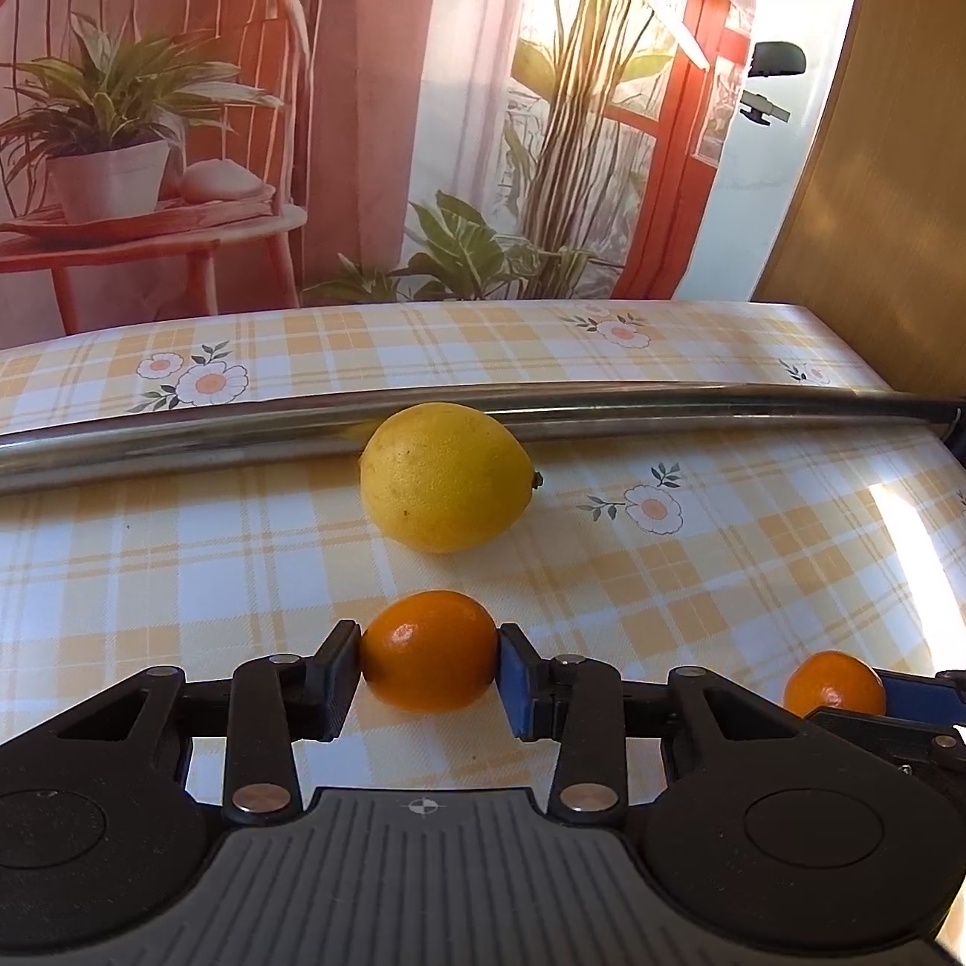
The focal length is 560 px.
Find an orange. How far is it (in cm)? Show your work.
Pixel: (428, 652)
Edges: (428, 591), (428, 711)
Size in the image = 711 − 591 = 120 px
Real size ≈ 3.0 cm
Distance from the camera = focal length × real size / size in the image = 560 × 3.0 / 120 = 14.0 cm
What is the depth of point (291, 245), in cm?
56.8
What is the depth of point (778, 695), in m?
0.18
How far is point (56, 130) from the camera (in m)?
0.38
